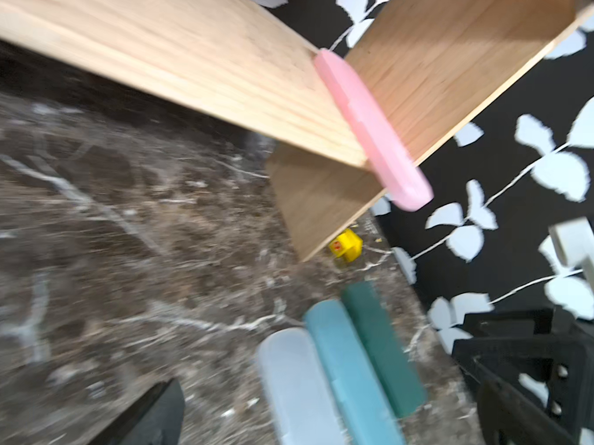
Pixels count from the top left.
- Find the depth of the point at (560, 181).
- 541 mm
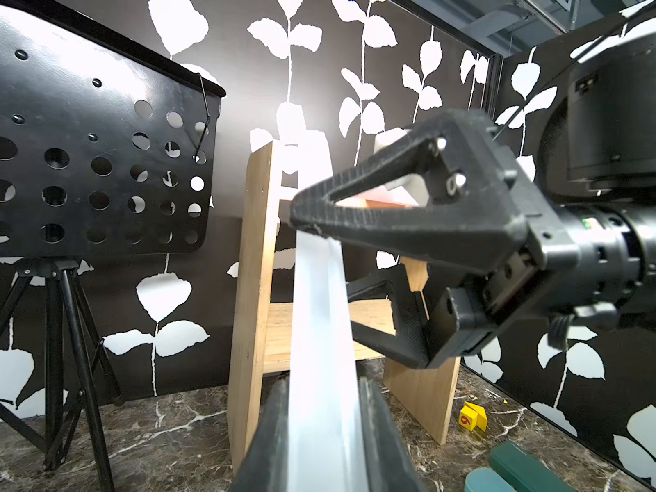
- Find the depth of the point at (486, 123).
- 125 mm
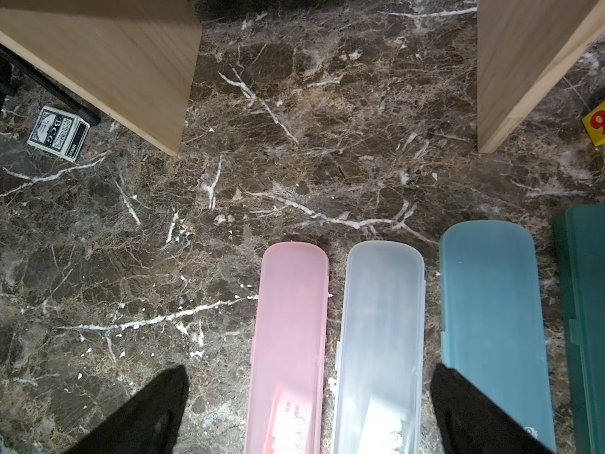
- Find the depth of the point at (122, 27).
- 275 mm
